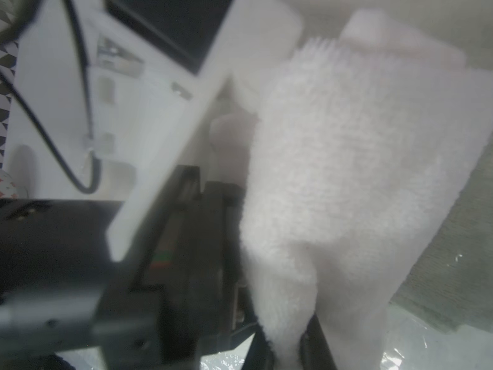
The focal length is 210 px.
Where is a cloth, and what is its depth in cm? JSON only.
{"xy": [375, 125], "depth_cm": 5.0}
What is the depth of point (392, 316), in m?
0.141
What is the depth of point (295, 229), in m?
0.061
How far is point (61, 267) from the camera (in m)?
0.069
